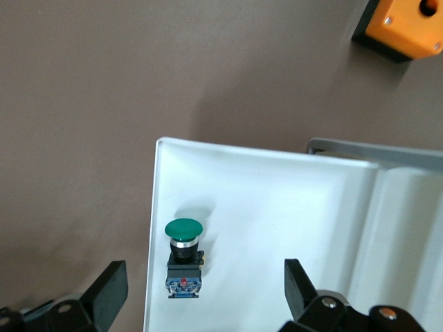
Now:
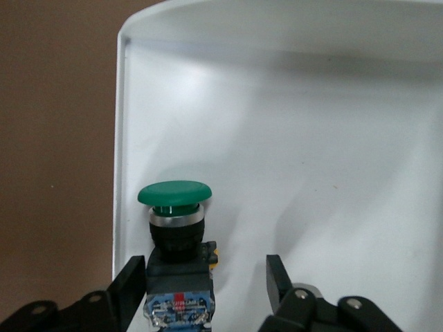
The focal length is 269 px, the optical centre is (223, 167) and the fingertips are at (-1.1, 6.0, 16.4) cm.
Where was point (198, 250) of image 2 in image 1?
[194, 257]
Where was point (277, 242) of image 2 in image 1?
[238, 252]
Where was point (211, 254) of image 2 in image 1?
[200, 259]
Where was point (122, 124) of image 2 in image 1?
[155, 186]
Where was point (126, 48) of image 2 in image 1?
[159, 145]
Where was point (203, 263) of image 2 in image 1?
[196, 264]
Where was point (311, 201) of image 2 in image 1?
[259, 231]
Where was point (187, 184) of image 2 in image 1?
[190, 224]
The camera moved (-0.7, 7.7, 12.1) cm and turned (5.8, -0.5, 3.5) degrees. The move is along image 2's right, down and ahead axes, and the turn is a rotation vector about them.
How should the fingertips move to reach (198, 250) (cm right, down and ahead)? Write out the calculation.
Match in image 1: (194, 257)
Lens distortion: small
With the camera's turn undone = (194, 257) rotated by (-5.8, 0.5, -3.5) degrees = (202, 290)
Parallax in y = 290 − 250 = 40 px
Pixels from centre = 290 − 167 = 123 px
Depth = (focal length × move down − pixels from centre × move ahead) ÷ parallax = (269 × 7.7 − 123 × 12.1) ÷ 40 = (2071.3 − 1488.3) ÷ 40 = 583 ÷ 40 = 14.6 cm
Right of the camera = (x − centre x) × depth ÷ focal length = (198 − 223) × 14.6 ÷ 269 = -1.4 cm
Down from the camera = (y − centre y) × depth ÷ focal length = (250 − 167) × 14.6 ÷ 269 = 4.5 cm
Offset = (right, down, depth) − fingertips = (-1.4, 4.5, 14.6) − (-1.1, 6.0, 16.4) = (-0.3, -1.5, -1.8) cm
Would the fingertips close on that exact spot? maybe
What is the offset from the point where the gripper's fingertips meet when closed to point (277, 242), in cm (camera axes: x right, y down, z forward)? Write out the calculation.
Match in image 1: (238, 252)
Lens distortion: small
With the camera's turn undone = (238, 252) rotated by (-5.8, 0.5, -3.5) degrees = (247, 282)
Parallax in y = 282 − 242 = 40 px
Pixels from centre = 282 − 167 = 115 px
Depth = (focal length × move down − pixels from centre × move ahead) ÷ parallax = (269 × 7.7 − 115 × 12.1) ÷ 40 = (2071.3 − 1391.5) ÷ 40 = 679.8 ÷ 40 = 17.0 cm
Right of the camera = (x − centre x) × depth ÷ focal length = (277 − 223) × 17.0 ÷ 269 = 3.4 cm
Down from the camera = (y − centre y) × depth ÷ focal length = (242 − 167) × 17.0 ÷ 269 = 4.7 cm
Offset = (right, down, depth) − fingertips = (3.4, 4.7, 17.0) − (-1.1, 6.0, 16.4) = (4.5, -1.3, 0.6) cm
Would the fingertips close on that exact spot? maybe
